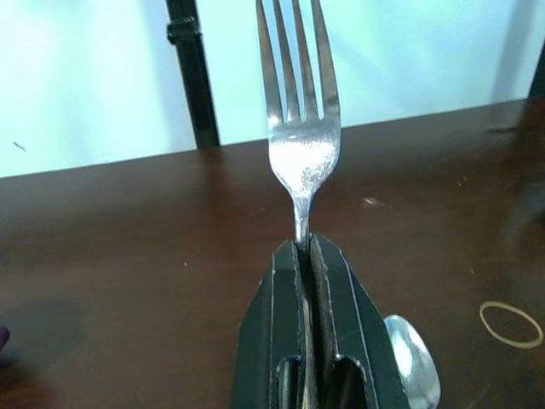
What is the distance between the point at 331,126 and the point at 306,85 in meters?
0.019

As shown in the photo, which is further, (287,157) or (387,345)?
(287,157)

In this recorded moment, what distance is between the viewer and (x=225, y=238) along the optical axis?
384 millimetres

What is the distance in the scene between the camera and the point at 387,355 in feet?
0.220

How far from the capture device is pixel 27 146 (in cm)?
80.7

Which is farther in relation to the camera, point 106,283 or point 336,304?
point 106,283

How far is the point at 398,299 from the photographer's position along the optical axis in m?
0.292

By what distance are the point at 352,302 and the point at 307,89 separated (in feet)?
0.264

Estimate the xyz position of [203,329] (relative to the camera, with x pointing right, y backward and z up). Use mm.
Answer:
(-59, -283, -103)

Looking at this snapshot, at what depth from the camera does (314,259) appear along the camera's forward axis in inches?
3.64

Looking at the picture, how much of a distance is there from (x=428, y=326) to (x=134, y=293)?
0.257m

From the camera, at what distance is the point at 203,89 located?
65.2cm

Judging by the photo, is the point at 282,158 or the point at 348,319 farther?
the point at 282,158

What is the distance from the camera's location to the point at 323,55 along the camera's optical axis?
0.125 m

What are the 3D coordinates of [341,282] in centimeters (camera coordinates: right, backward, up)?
(1.6, -8.2, -1.9)

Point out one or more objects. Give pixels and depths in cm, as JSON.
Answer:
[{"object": "fork", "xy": [300, 128], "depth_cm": 12.3}]

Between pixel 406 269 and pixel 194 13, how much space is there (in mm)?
546

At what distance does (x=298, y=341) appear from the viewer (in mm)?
68
